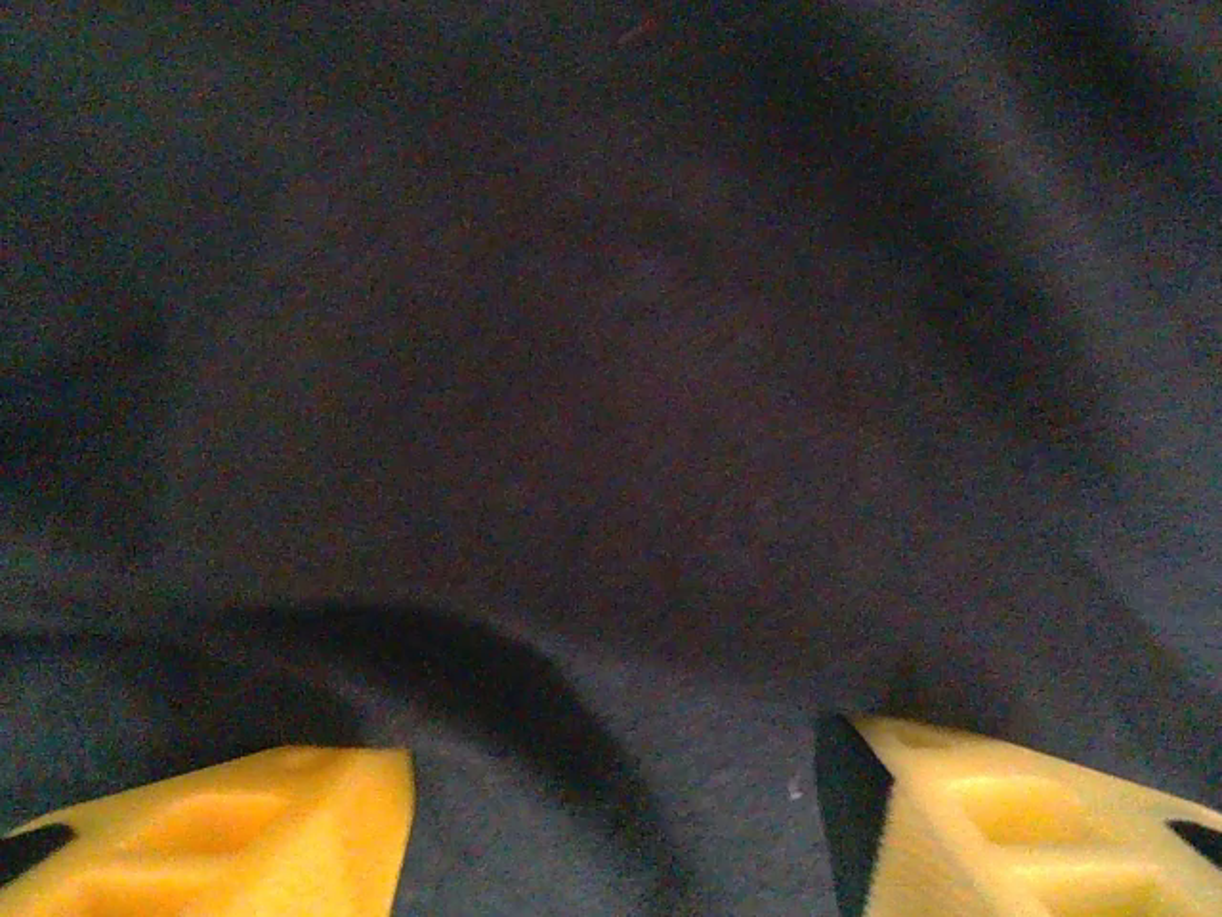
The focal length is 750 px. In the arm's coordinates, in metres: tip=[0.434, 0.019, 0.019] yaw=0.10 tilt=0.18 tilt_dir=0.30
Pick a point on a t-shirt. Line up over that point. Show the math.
T-shirt: at (611, 381)
Going straight down, the gripper lands at: (606, 719)
Error right in the image ≈ 0.002 m
Error up in the image ≈ 0.045 m
Image right, in the arm's axes = (cos(yaw), sin(yaw)) = (cos(0.10), sin(0.10)) = (0.995, 0.100)
Image up, in the arm's axes = (-sin(yaw), cos(yaw)) = (-0.100, 0.995)
Move = error right × image right + error up × image up = 0.002 × (0.995, 0.100) + 0.045 × (-0.100, 0.995) = (-0.003, 0.045) m
Target = tip + move = (0.434, 0.019) + (-0.003, 0.045) = (0.431, 0.064) m
Distance to move = √((-0.003)² + 0.045²) = 0.045 m
Lined up already (within 0.02 m)? 0.045 ≥ 0.02, so no
